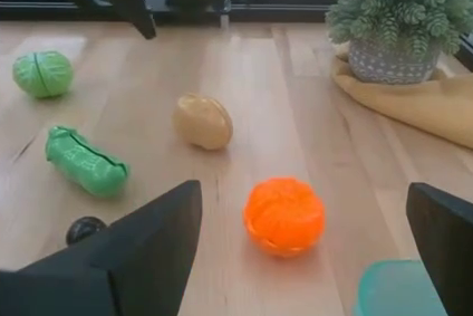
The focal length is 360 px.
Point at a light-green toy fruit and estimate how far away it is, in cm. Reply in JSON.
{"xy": [41, 68], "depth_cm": 34.5}
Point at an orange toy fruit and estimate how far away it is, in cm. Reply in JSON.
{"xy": [285, 219], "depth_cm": 22.1}
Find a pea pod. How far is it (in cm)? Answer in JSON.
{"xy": [88, 166], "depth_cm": 25.8}
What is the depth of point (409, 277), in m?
0.168
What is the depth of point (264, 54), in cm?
46.7
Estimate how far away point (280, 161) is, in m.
0.311
